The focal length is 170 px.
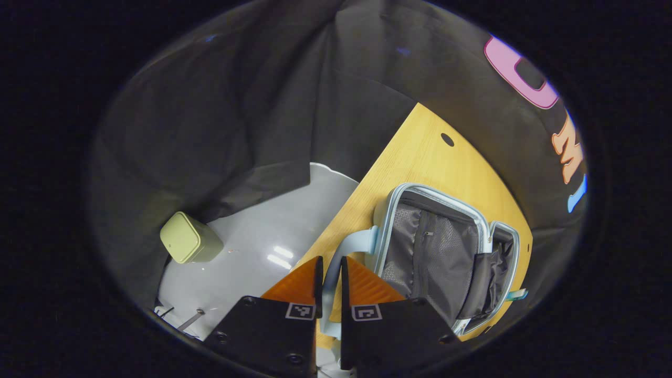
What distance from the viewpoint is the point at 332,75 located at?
1.442ft

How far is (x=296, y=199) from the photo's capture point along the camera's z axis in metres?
0.870

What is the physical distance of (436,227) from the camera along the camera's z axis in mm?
202

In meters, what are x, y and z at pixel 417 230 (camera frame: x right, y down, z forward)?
(0.105, 0.056, 0.196)

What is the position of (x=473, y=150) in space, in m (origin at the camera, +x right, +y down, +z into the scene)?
(0.482, -0.167, 0.427)

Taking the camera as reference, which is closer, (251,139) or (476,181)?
(476,181)

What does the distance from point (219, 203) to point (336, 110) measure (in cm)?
69.4

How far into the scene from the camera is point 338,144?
78.8 centimetres

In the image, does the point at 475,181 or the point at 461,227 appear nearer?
the point at 461,227

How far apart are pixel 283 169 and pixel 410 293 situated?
2.356ft

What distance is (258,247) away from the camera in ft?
2.370

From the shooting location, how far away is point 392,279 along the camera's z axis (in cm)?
16.3

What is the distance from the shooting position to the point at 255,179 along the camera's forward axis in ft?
2.232

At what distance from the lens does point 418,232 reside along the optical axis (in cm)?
19.4

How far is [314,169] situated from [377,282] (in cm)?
91.4

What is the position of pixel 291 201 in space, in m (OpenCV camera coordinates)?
(-0.234, 0.054, 0.861)

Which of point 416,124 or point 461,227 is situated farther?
point 416,124

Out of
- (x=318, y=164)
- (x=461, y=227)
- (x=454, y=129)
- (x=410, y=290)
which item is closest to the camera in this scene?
(x=410, y=290)

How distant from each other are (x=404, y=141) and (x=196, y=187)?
0.641 meters

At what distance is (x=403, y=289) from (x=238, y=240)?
80.0 cm

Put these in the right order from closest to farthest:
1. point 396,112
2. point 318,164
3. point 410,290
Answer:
1. point 410,290
2. point 396,112
3. point 318,164

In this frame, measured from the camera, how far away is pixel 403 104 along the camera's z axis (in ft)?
1.593

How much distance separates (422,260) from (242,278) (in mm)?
820
